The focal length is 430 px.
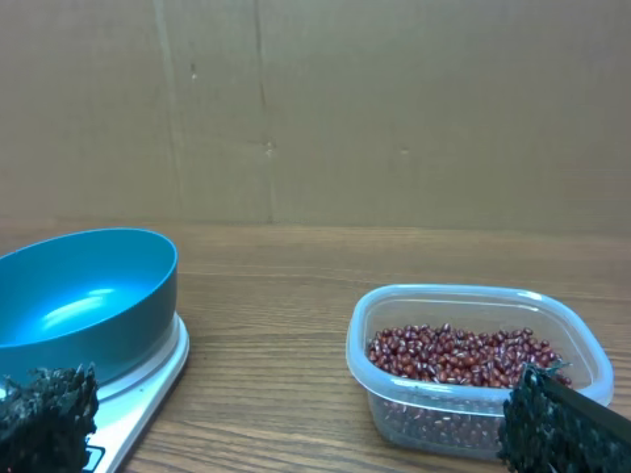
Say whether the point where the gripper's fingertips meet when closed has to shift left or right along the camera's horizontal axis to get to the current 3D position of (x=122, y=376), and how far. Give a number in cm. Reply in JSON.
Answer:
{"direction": "left", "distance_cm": 13.9}

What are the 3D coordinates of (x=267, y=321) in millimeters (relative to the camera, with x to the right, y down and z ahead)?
(-48, 85, 428)

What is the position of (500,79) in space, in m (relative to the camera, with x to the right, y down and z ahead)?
(0.225, -0.192, 0.522)

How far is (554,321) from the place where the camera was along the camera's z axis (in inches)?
12.25

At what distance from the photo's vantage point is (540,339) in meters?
0.319

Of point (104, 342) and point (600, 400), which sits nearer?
point (600, 400)

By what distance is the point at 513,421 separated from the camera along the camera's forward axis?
9.8cm

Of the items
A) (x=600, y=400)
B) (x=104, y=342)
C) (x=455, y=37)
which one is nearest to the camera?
(x=600, y=400)

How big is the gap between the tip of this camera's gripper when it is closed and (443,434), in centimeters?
20.8

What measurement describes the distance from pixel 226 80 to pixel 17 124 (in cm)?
35.7

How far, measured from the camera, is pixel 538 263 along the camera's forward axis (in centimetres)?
50.7

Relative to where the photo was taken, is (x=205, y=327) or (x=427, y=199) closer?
(x=205, y=327)

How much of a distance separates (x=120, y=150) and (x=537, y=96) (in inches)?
22.94

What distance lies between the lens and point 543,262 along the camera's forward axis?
0.509m

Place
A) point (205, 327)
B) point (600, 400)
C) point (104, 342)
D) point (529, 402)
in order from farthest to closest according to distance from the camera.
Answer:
point (205, 327) > point (104, 342) > point (600, 400) > point (529, 402)

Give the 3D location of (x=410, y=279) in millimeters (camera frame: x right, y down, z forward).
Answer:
(108, 48, 488)

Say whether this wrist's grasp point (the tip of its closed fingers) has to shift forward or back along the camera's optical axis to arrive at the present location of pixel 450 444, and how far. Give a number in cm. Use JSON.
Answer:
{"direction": "forward", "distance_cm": 17.7}

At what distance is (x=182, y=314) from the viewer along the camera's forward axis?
17.46 inches

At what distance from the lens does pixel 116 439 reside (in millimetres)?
281

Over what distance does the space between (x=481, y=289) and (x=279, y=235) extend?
33.3 centimetres

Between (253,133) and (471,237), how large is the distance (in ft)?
1.092

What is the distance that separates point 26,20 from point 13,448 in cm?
71.5

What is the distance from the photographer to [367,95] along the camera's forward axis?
555mm

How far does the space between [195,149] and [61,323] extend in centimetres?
33.1

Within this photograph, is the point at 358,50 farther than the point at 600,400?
Yes

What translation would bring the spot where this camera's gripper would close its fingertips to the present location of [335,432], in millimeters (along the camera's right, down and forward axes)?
(17, 106, 209)

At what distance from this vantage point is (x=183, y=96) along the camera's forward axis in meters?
0.595
